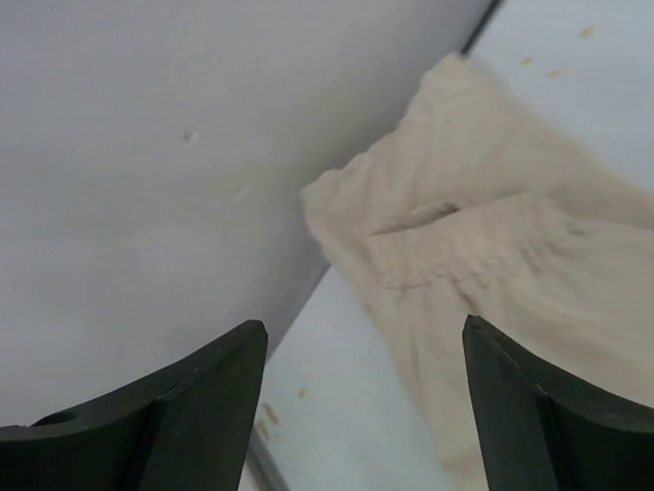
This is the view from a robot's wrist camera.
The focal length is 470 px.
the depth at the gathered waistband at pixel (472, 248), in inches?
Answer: roughly 12.4in
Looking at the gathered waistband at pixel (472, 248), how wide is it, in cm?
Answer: roughly 4.7cm
